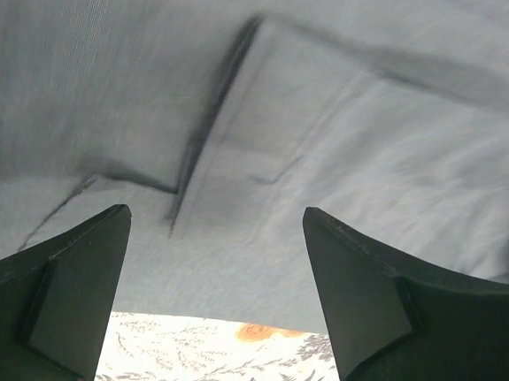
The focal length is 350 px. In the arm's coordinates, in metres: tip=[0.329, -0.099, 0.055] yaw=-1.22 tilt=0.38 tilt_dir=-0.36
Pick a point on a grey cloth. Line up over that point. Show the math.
Grey cloth: at (108, 62)
Spot straight below the gripper: (200, 173)
Error right in the picture ~ -0.035 m
Error up in the picture ~ 0.058 m
Picture right, in the arm's axes = (cos(yaw), sin(yaw)) = (cos(-1.22), sin(-1.22)) = (0.344, -0.939)
Picture up, in the arm's axes = (-sin(yaw), cos(yaw)) = (0.939, 0.344)
Move = error right * picture right + error up * picture up = -0.035 * (0.344, -0.939) + 0.058 * (0.939, 0.344) = (0.042, 0.053) m
Goal = tip + move = (0.329, -0.099) + (0.042, 0.053) = (0.371, -0.046) m
Length of the move = sqrt(0.042**2 + 0.053**2) = 0.068 m
Lined up to begin with (within 0.02 m)? 0.068 >= 0.02, so no
